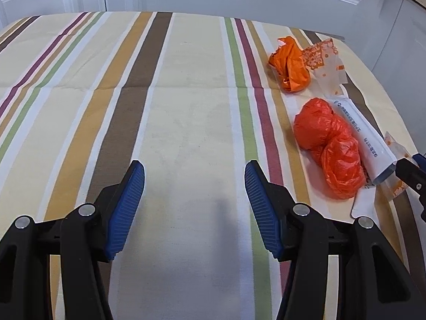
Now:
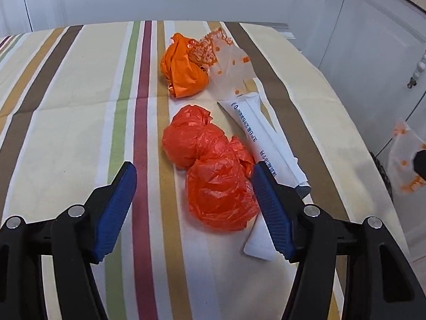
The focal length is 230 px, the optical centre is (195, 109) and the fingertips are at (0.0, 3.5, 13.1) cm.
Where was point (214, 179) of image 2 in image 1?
[348, 153]
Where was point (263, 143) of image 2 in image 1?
[366, 133]
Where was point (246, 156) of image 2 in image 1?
[356, 141]
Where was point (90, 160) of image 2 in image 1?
[225, 138]
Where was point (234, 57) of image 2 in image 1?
[337, 65]
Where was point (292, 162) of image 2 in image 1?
[387, 149]
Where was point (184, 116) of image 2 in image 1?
[315, 106]
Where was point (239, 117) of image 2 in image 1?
[342, 112]
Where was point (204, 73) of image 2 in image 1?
[308, 74]
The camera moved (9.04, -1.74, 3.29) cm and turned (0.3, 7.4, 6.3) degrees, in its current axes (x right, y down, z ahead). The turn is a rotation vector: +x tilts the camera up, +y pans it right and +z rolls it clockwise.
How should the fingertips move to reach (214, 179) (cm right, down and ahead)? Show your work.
Match in image 1: (348, 153)
Lens distortion: too large to triangulate
Depth ≈ 12.9 cm
Right of the camera ≈ 1.1 cm
Down from the camera ≈ 4.1 cm
Offset = (right, down, depth) - fingertips = (1.1, 4.1, 12.9) - (0.0, 3.5, 13.1) = (1.1, 0.6, -0.2) cm
Would closing now pinch that exact spot? yes
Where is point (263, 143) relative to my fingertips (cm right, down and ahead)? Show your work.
Match in image 1: (366, 133)
Lens distortion: too large to triangulate
Depth ≈ 15.9 cm
Right of the camera ≈ 4.9 cm
Down from the camera ≈ 2.4 cm
Offset = (right, down, depth) - fingertips = (4.9, 2.4, 15.9) - (0.0, 3.5, 13.1) = (4.9, -1.1, 2.8) cm
Would closing now pinch that exact spot? no
